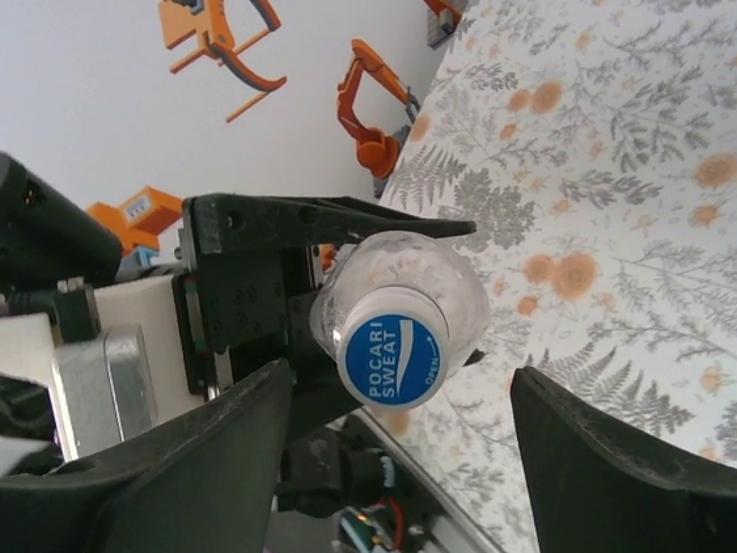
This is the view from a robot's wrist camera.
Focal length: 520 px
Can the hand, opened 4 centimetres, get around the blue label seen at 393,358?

Yep.

